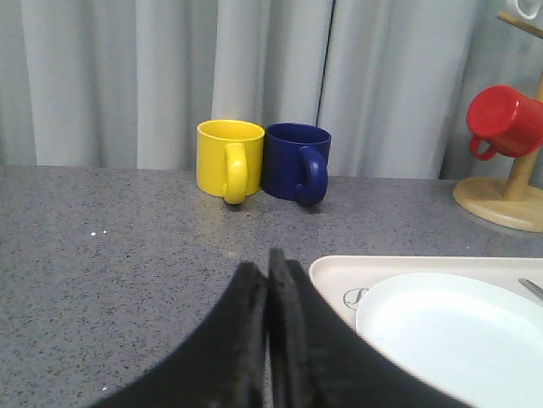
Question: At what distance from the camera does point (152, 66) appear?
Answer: 60.5 cm

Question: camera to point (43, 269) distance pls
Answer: 42.9 cm

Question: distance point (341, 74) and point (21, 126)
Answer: 46.1 cm

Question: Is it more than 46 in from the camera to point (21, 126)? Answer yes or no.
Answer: no

